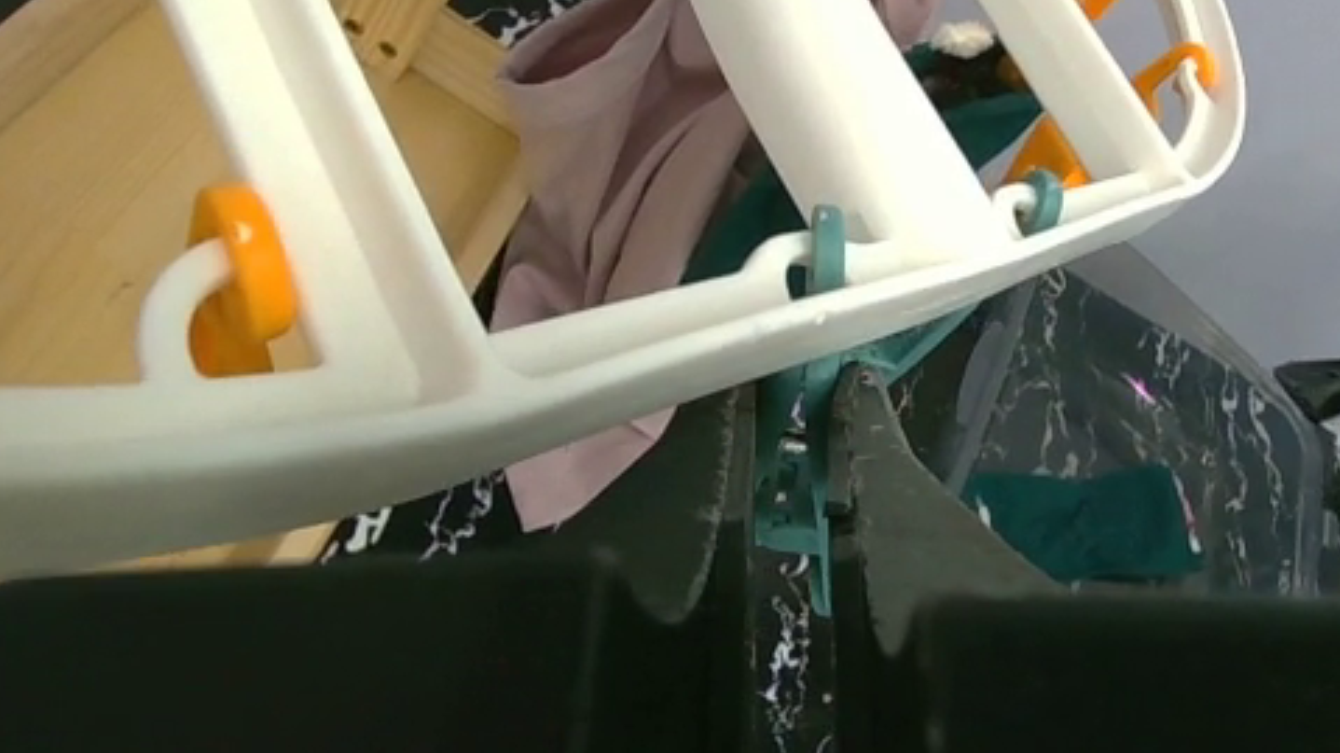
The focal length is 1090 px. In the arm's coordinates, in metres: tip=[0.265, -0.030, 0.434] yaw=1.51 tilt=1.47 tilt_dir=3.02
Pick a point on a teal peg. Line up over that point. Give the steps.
Teal peg: pixel (807, 384)
Spot straight below the gripper: (801, 395)
Error right in the picture ≈ -0.008 m
Error up in the picture ≈ -0.006 m
Picture right, in the arm's axes = (cos(yaw), sin(yaw)) = (cos(1.51), sin(1.51)) = (0.061, 0.998)
Picture up, in the arm's axes = (-sin(yaw), cos(yaw)) = (-0.998, 0.061)
Move = error right × picture right + error up × picture up = -0.008 × (0.061, 0.998) + (-0.006) × (-0.998, 0.061) = (0.006, -0.008) m
Goal = tip + move = (0.265, -0.030) + (0.006, -0.008) = (0.271, -0.038) m
Length of the move = √(0.006² + (-0.008)²) = 0.010 m
Already lined up (within 0.02 m)? 0.010 < 0.02, so yes
